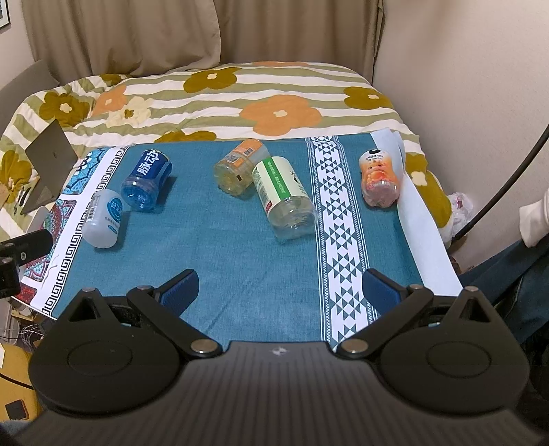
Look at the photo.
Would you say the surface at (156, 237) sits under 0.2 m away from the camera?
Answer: no
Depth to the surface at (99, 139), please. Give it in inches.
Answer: 32.5 in
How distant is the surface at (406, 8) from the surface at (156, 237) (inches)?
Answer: 51.5 in
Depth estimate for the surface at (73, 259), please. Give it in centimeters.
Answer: 31.5 cm
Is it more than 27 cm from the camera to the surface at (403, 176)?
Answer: yes
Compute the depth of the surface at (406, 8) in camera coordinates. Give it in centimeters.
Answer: 78.3 cm
